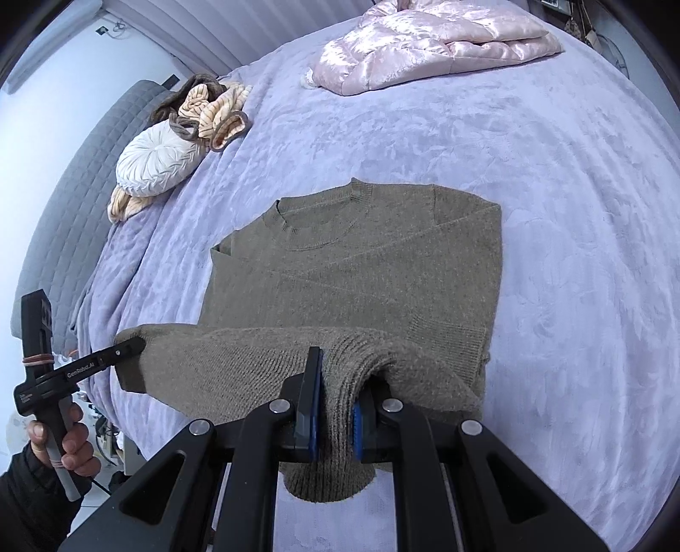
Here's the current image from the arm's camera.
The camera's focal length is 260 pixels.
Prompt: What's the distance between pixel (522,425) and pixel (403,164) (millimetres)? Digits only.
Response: 328

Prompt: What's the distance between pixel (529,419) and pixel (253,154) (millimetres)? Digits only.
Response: 656

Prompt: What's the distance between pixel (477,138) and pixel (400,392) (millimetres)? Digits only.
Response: 330

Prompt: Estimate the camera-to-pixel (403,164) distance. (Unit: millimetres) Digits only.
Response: 311

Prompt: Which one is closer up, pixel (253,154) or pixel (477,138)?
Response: pixel (477,138)

